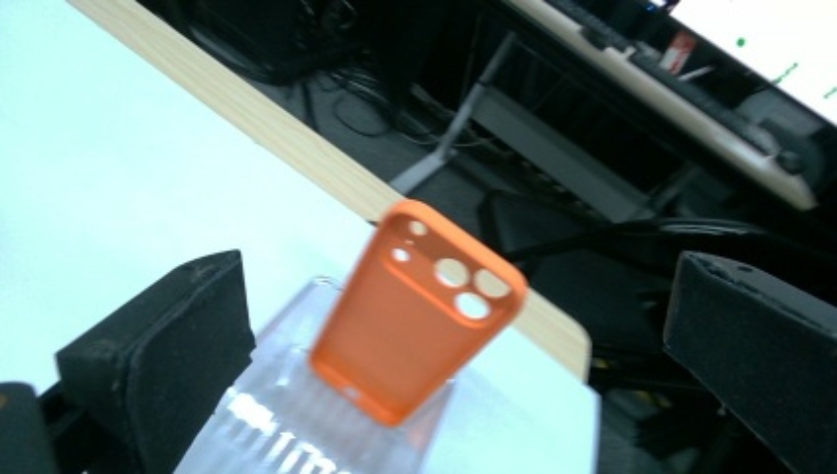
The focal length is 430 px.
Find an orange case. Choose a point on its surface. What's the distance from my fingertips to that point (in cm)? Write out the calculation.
Where the fingertips would meet: pixel (451, 261), depth ≈ 11.2 cm
Orange case: pixel (423, 309), depth ≈ 22.3 cm
Forward = object depth − fingertip depth = 22.3 − 11.2 = 11.1 cm
Right of the fingertips ≈ -0.6 cm
Down from the fingertips ≈ 3.1 cm
Total distance = √(forward² + right² + down²) = √(11.1² + (-0.6)² + 3.1²) = 11.5 cm
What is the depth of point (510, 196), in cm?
103.3
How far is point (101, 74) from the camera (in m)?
0.381
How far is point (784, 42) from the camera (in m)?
1.129
